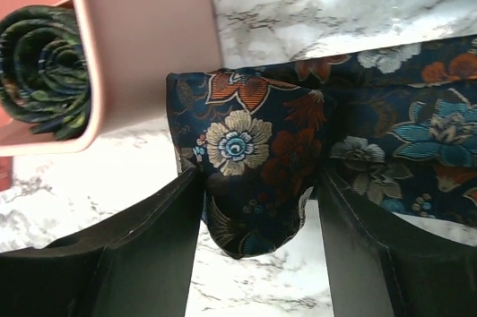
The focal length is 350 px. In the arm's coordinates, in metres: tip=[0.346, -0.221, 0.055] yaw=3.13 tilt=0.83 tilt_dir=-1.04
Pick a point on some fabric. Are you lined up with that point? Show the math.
Fabric: pixel (37, 63)
Where the gripper would land if it went straight down: (259, 176)
Error right in the picture ≈ -0.131 m
Error up in the picture ≈ 0.049 m
Picture right, in the arm's axes = (cos(yaw), sin(yaw)) = (cos(3.13), sin(3.13)) = (-1.000, 0.012)
Picture up, in the arm's axes = (-sin(yaw), cos(yaw)) = (-0.012, -1.000)
Move = error right * picture right + error up * picture up = -0.131 * (-1.000, 0.012) + 0.049 * (-0.012, -1.000) = (0.130, -0.051) m
Target = tip + move = (0.346, -0.221) + (0.130, -0.051) = (0.476, -0.272) m
Distance to move = sqrt(0.130^2 + (-0.051)^2) = 0.140 m
Lined up (within 0.02 m)? 0.140 >= 0.02, so no
